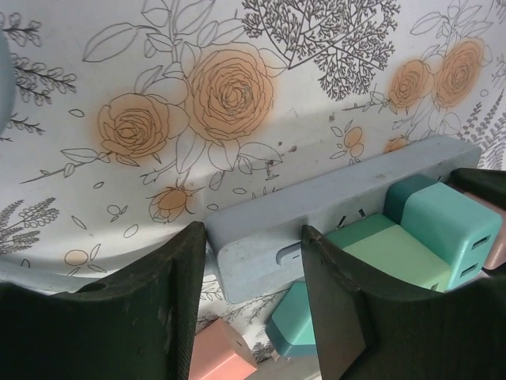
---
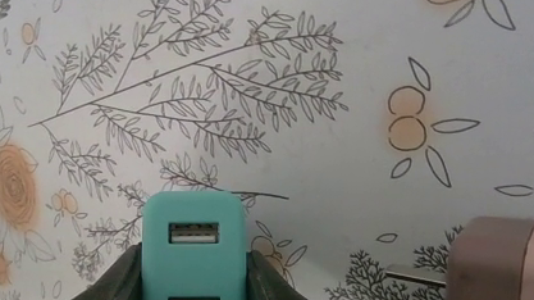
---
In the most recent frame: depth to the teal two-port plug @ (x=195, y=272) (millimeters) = 122
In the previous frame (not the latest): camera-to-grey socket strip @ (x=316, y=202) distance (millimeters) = 153
